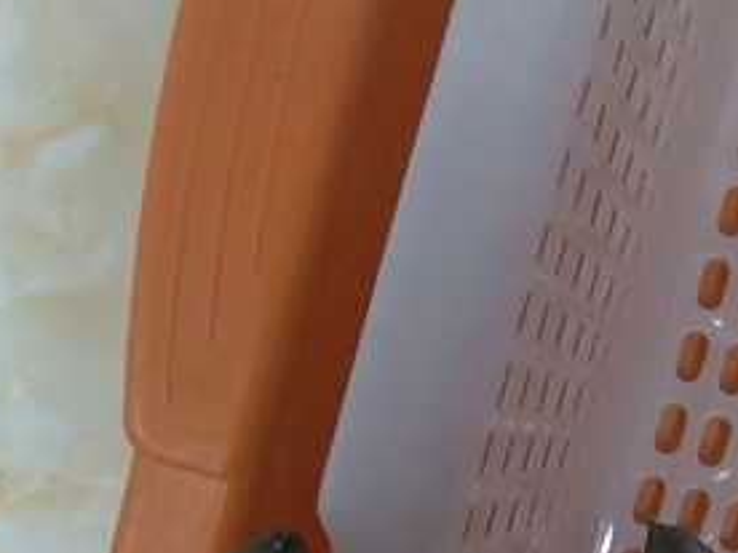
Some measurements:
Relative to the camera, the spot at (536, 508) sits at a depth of 20 centimeters.
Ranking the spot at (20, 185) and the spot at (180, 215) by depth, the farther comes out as the spot at (20, 185).
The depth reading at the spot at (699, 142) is 24 centimeters.
